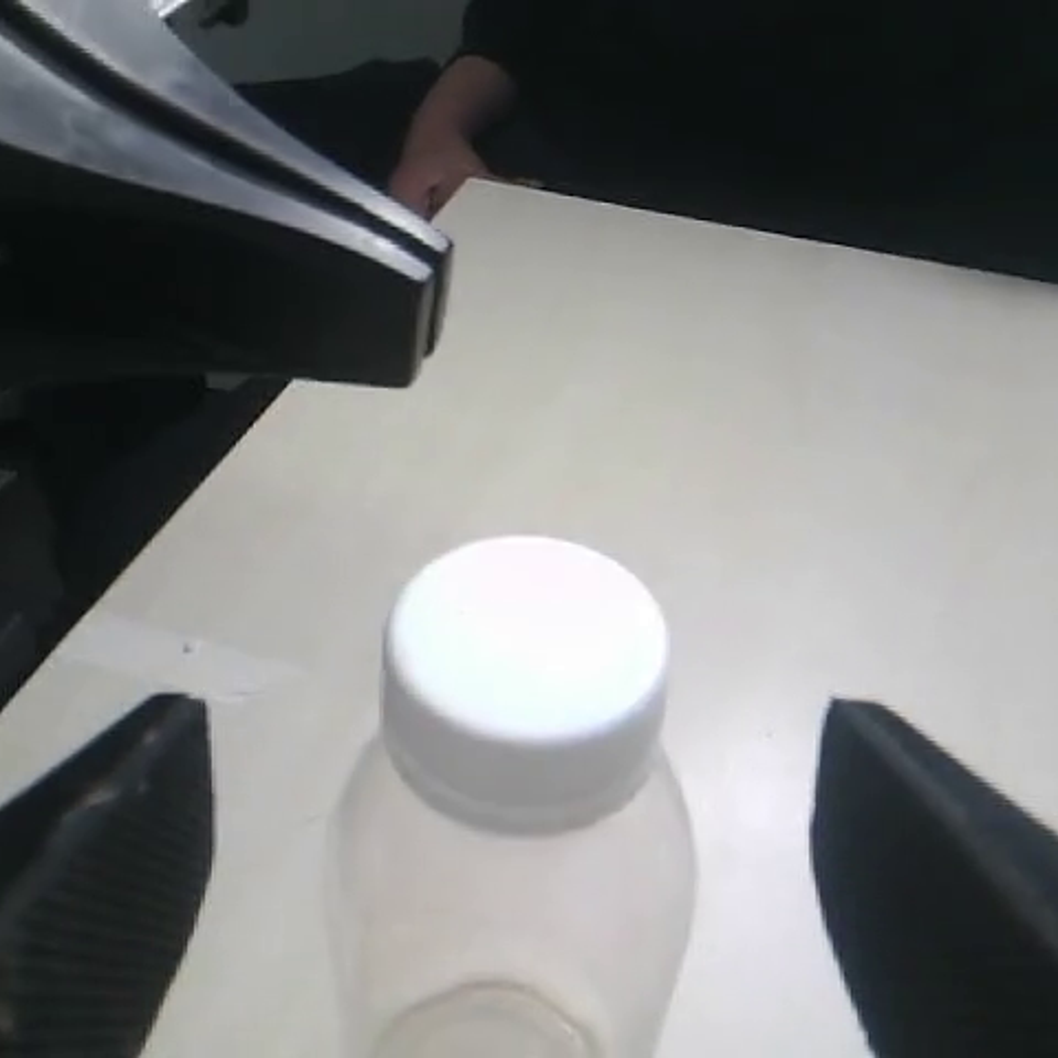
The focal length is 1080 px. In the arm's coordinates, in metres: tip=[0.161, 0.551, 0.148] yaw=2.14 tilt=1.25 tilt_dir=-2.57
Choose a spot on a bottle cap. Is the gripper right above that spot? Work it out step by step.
Bottle cap: pixel (525, 644)
Where the gripper would land: (509, 999)
Error right in the picture ≈ 0.001 m
Error up in the picture ≈ 0.026 m
Picture right, in the arm's axes = (cos(yaw), sin(yaw)) = (cos(2.14), sin(2.14)) = (-0.539, 0.842)
Picture up, in the arm's axes = (-sin(yaw), cos(yaw)) = (-0.842, -0.539)
Move = error right × picture right + error up × picture up = 0.001 × (-0.539, 0.842) + 0.026 × (-0.842, -0.539) = (-0.022, -0.013) m
Target = tip + move = (0.161, 0.551) + (-0.022, -0.013) = (0.139, 0.538) m
Length of the move = √((-0.022)² + (-0.013)²) = 0.026 m
Lined up (within 0.02 m)? 0.026 ≥ 0.02, so no
